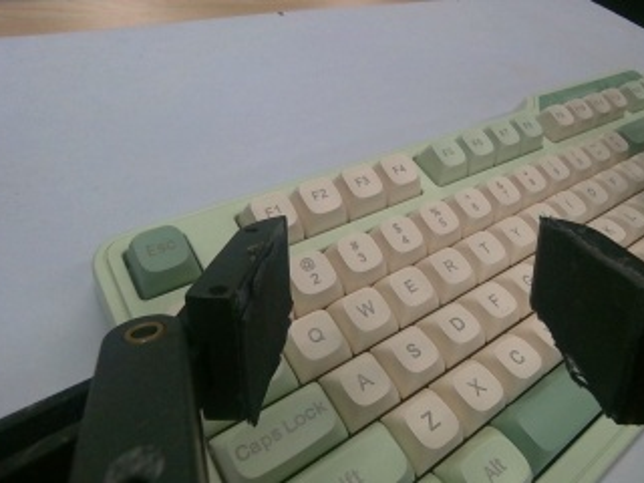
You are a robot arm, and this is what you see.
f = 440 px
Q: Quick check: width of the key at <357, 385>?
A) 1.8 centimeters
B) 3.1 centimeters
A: A
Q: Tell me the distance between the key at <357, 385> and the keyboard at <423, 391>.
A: 2.1 centimeters
